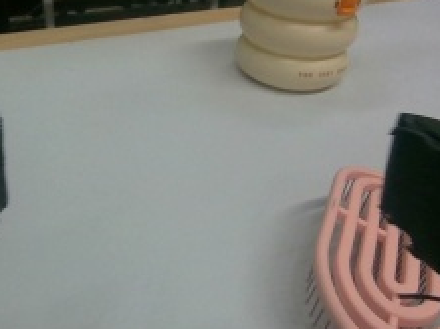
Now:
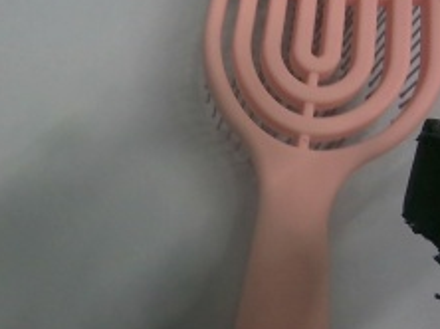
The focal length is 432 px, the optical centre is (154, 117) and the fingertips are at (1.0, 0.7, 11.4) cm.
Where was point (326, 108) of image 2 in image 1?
[407, 325]
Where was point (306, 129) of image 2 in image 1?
out of view
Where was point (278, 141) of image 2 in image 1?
out of view
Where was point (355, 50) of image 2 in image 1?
[429, 288]
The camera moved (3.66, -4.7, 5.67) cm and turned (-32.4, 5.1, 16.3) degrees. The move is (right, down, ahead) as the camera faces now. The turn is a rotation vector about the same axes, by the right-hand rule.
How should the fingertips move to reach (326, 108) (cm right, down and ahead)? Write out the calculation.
Same point in image 1: (407, 325)
Lens distortion: small
With the camera's turn undone = (407, 325) rotated by (32.4, -5.1, -16.3) degrees = (356, 1)
Disparity in y = 1 − 108 = -107 px
Pixels from centre = 1 − 117 = -116 px
Depth = (focal length × move down − pixels from centre × move ahead) ÷ disparity = (432 × (-4.7) − (-116) × 5.67) ÷ (-107) = (-2030.4 − (-657.72)) ÷ (-107) = -1372.68 ÷ (-107) = 12.8 cm
Right of the camera = (x − centre x) × depth ÷ focal length = (326 − 154) × 12.8 ÷ 432 = 5.1 cm
Down from the camera = (y − centre y) × depth ÷ focal length = (108 − 117) × 12.8 ÷ 432 = -0.3 cm
From the fingertips = (right, down, depth) − fingertips = (5.1, -0.3, 12.8) − (1.0, 0.7, 11.4) = (4.1, -1.0, 1.4) cm
Is that point where the fingertips would close? no
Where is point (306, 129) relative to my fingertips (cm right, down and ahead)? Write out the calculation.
Same point in image 1: out of view, so can't triangulate
Depth by eye ≈ 12.8 cm
Right of the camera = (x − centre x) × depth ÷ focal length = (306 − 154) × 12.8 ÷ 432 = 4.5 cm
Down from the camera = (y − centre y) × depth ÷ focal length = (129 − 117) × 12.8 ÷ 432 = 0.4 cm
From the fingertips = (right, down, depth) − fingertips = (4.5, 0.4, 12.8) − (1.0, 0.7, 11.4) = (3.5, -0.3, 1.4) cm
Is that point where the fingertips would close? maybe
